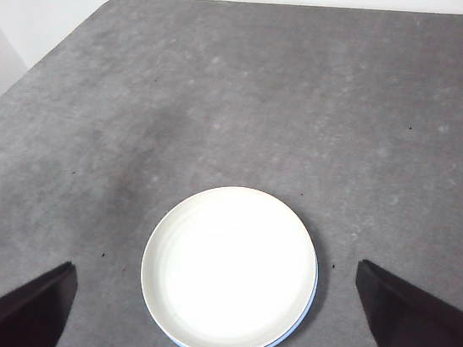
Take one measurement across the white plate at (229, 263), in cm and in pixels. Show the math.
Actual size: about 20.4 cm
Opposite edges: (141, 272), (316, 272)
Size in the image = 316 - 141 = 175 px
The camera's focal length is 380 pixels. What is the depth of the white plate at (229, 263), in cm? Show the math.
Depth = focal length * actual size / size in the image = 380 * 20.4 / 175 = 44.3 cm
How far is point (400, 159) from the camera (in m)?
0.50
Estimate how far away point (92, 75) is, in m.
0.79
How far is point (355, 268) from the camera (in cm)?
43.3
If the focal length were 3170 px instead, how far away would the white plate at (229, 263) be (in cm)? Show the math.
Depth = focal length * actual size / size in the image = 3170 * 20.4 / 175 = 369.5 cm
